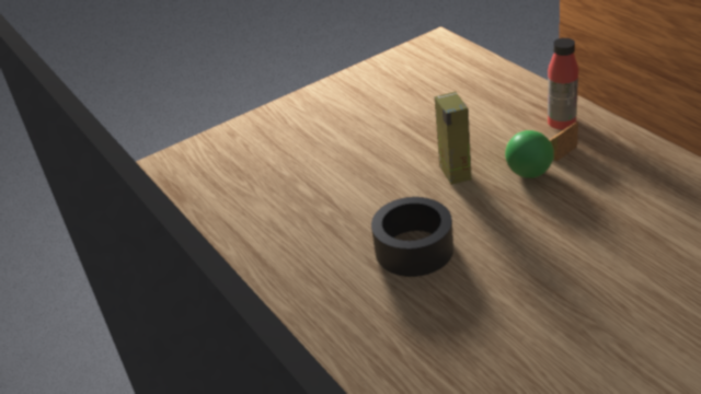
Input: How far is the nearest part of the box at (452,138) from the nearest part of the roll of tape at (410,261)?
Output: 9.2 cm
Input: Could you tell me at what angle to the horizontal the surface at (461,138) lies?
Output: 90°
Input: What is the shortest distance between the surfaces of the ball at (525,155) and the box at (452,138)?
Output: 4.8 cm
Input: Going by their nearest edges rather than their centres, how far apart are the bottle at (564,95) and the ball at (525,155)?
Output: 8.5 cm
